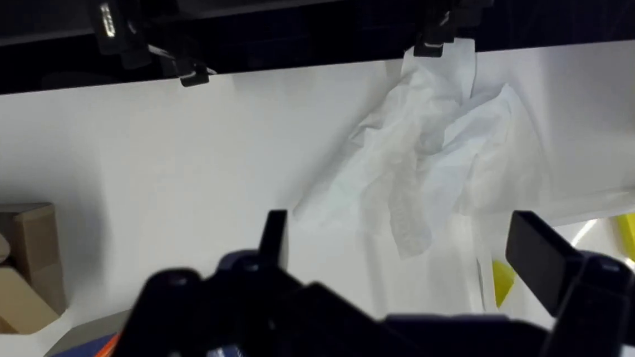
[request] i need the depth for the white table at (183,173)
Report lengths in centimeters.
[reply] 42.1 cm
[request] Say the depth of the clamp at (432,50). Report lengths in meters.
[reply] 0.340 m
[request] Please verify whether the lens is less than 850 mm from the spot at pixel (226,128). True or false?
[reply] True
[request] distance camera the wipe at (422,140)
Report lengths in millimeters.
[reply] 411 mm
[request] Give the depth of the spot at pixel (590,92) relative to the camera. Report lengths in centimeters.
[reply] 40.2 cm
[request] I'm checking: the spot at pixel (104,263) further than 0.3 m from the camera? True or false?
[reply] True
